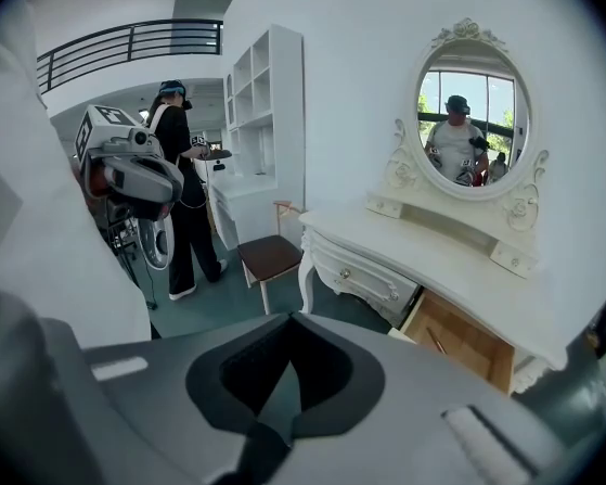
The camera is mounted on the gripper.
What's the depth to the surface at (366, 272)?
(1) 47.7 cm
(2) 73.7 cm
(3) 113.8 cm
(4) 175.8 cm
(1)
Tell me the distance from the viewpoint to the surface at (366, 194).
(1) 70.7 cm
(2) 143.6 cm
(1)
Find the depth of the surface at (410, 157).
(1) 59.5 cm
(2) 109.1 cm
(1)
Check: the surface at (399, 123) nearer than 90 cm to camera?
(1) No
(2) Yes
(2)
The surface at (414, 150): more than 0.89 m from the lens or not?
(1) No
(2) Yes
(1)
